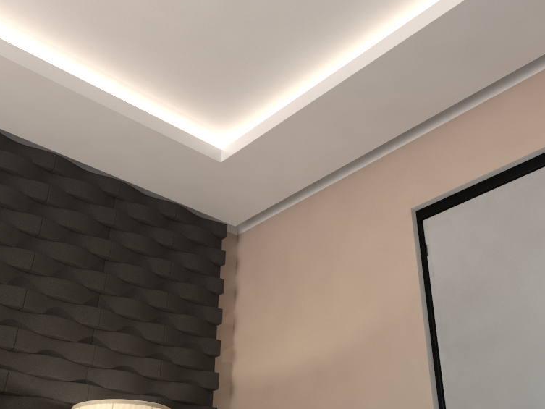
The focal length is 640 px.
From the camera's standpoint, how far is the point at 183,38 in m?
3.09

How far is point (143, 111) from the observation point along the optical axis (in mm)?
3424

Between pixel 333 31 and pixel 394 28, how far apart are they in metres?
0.29

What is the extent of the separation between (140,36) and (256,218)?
165cm

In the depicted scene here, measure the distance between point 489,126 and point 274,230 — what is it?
1.61 metres

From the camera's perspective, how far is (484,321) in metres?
2.80

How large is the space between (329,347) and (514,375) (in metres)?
1.07

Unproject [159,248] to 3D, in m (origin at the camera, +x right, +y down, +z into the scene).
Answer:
(-0.68, 0.26, 3.89)

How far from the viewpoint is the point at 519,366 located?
2.60 meters

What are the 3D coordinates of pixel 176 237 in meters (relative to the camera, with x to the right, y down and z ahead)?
(-0.59, 0.20, 3.98)

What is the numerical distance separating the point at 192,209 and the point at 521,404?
245 cm

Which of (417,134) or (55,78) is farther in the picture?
(417,134)

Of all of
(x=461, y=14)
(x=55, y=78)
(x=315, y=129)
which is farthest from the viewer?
(x=315, y=129)

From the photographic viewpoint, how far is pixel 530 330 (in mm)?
2618

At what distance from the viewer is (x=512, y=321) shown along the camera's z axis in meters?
2.70

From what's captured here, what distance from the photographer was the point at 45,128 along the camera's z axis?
3.43 metres

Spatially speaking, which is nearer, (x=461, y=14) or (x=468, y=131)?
(x=461, y=14)

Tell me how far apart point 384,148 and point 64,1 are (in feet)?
5.96

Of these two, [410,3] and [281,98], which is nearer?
[410,3]

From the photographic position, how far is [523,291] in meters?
2.70

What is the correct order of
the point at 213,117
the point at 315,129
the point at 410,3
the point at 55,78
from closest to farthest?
1. the point at 410,3
2. the point at 55,78
3. the point at 315,129
4. the point at 213,117

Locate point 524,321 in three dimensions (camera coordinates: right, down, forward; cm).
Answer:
(107, 50, 265)

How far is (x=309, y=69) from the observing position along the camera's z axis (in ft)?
10.7
